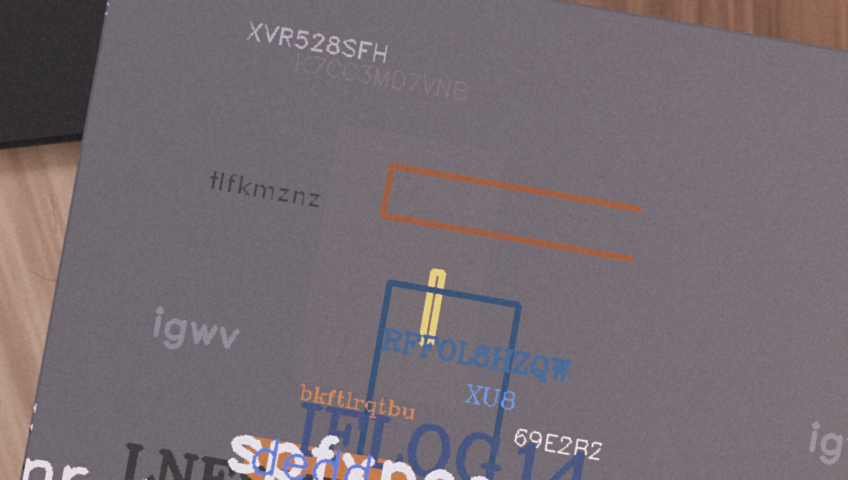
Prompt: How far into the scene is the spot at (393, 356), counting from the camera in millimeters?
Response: 400

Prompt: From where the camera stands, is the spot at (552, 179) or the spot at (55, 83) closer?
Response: spot at (552, 179)

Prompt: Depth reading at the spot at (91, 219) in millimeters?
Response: 401

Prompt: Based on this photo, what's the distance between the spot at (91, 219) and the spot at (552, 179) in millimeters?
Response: 107

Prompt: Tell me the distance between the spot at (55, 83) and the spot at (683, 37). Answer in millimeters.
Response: 186

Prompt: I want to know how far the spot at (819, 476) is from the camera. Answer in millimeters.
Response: 399

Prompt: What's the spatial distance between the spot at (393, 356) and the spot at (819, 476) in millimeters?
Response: 102

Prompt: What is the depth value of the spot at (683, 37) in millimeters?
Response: 403

